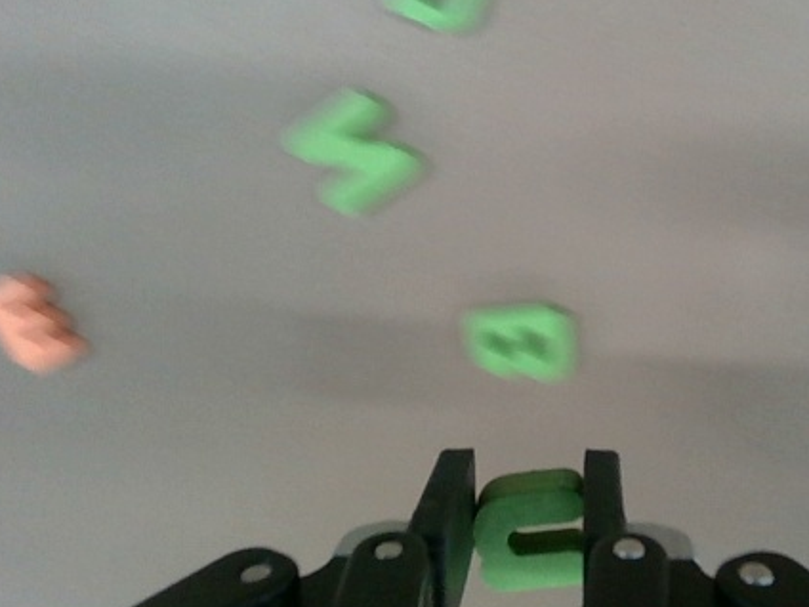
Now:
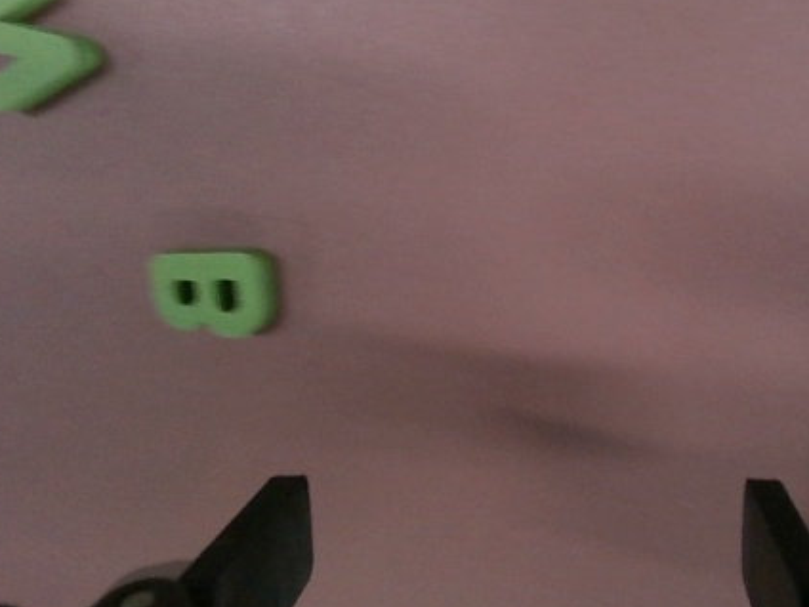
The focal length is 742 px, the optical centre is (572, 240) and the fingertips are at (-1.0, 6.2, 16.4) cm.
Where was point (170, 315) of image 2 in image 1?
[491, 366]
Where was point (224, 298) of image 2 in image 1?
[532, 348]
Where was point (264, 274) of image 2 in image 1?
[561, 324]
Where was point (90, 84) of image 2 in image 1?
[411, 183]
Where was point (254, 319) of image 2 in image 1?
[556, 362]
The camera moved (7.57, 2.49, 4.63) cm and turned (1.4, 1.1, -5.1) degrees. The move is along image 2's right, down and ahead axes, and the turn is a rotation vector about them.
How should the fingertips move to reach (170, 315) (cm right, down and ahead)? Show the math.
Match in image 1: (491, 366)
Lens distortion: small
Without the rotation = (491, 366) rotated by (-1.4, -1.1, 5.1) degrees = (464, 377)
Shift in x = 464 - 170 = 294 px
Pixels from centre = 464 - 572 = -108 px
Depth = (focal length * move right - pixels from centre * move ahead) / shift = (742 * 7.57 - (-108) * 4.63) / 294 = (5616.94 - (-500.04)) / 294 = 6116.98 / 294 = 20.8 cm
Right of the camera = (x - centre x) * depth / focal length = (170 - 572) * 20.8 / 742 = -11.3 cm
Down from the camera = (y - centre y) * depth / focal length = (315 - 240) * 20.8 / 742 = 2.1 cm
Offset = (right, down, depth) - fingertips = (-11.3, 2.1, 20.8) - (-1.0, 6.2, 16.4) = (-10.3, -4.1, 4.4) cm
If I closed now, would that point be between the fingertips? no
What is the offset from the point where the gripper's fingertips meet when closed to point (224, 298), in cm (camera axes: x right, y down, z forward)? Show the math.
Match in image 1: (532, 348)
Lens distortion: small
Without the rotation = (532, 348) rotated by (-1.4, -1.1, 5.1) degrees = (507, 362)
Shift in x = 507 - 224 = 283 px
Pixels from centre = 507 - 572 = -65 px
Depth = (focal length * move right - pixels from centre * move ahead) / shift = (742 * 7.57 - (-65) * 4.63) / 283 = (5616.94 - (-300.95)) / 283 = 5917.89 / 283 = 20.9 cm
Right of the camera = (x - centre x) * depth / focal length = (224 - 572) * 20.9 / 742 = -9.8 cm
Down from the camera = (y - centre y) * depth / focal length = (298 - 240) * 20.9 / 742 = 1.6 cm
Offset = (right, down, depth) - fingertips = (-9.8, 1.6, 20.9) - (-1.0, 6.2, 16.4) = (-8.8, -4.6, 4.5) cm
If I closed now, would that point be between the fingertips? no
